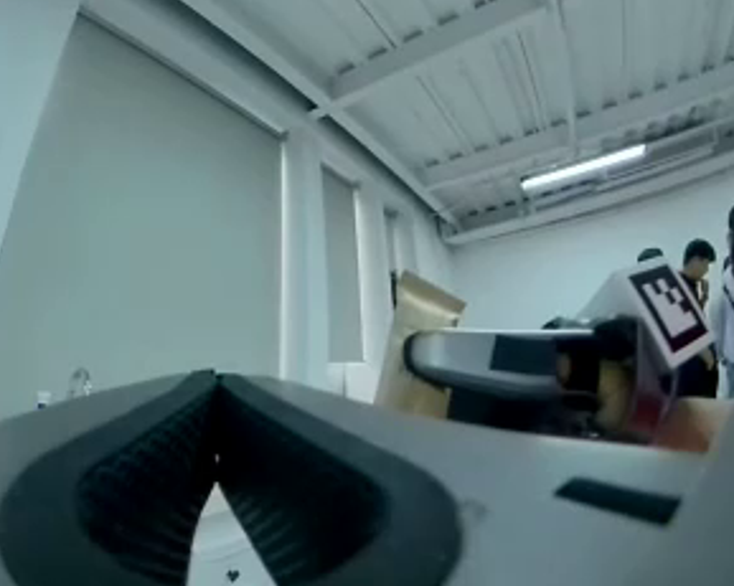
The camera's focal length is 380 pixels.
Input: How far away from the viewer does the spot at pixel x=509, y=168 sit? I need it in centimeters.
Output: 392 centimeters from the camera.
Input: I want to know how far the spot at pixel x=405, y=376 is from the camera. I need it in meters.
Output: Roughly 0.23 meters.
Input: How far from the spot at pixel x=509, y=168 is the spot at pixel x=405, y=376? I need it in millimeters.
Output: Around 4144 millimeters.
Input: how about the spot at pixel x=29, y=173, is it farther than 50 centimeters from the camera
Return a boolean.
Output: True
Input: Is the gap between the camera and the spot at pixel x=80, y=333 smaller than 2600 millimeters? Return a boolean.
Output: True
